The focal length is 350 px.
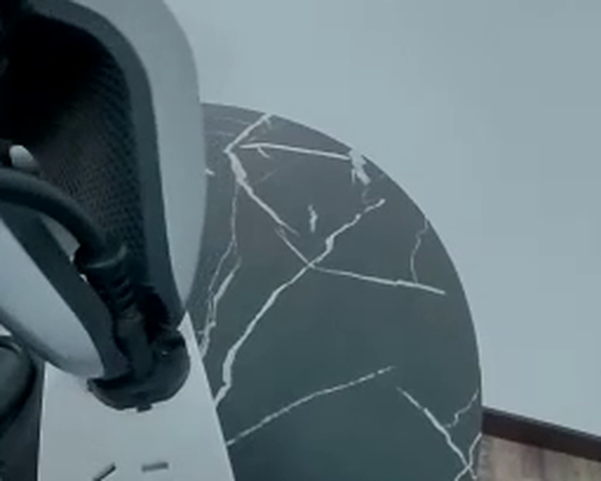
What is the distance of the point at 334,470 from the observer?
10.0cm

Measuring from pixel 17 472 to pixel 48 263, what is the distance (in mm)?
92

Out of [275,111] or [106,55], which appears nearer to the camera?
[106,55]

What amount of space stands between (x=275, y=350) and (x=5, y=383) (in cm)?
12.0

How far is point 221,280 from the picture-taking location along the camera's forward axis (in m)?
0.18

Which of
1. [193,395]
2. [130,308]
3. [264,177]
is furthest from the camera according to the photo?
[264,177]

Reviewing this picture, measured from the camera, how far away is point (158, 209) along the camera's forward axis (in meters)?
0.08

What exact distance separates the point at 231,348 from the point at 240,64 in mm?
480

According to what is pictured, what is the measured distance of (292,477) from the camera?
0.315 ft

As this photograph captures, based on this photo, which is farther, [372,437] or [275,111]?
[275,111]

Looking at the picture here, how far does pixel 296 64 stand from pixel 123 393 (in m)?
0.52

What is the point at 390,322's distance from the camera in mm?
162

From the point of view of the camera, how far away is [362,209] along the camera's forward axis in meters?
0.25

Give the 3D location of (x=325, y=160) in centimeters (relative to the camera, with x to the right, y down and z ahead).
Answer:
(2.2, -6.9, 32.9)

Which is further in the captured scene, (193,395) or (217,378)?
(217,378)

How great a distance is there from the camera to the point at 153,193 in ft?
0.26

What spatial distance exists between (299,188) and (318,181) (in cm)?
2.1

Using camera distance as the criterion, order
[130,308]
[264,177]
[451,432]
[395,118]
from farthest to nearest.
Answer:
[395,118], [264,177], [451,432], [130,308]

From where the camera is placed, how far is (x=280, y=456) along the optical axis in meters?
0.10

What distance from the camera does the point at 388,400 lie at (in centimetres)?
12.6

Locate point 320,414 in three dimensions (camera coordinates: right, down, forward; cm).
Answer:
(1.0, 5.9, 11.8)

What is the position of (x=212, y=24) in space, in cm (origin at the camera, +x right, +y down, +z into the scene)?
(-10.1, -31.0, 48.6)

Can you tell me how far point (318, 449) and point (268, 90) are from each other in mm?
511
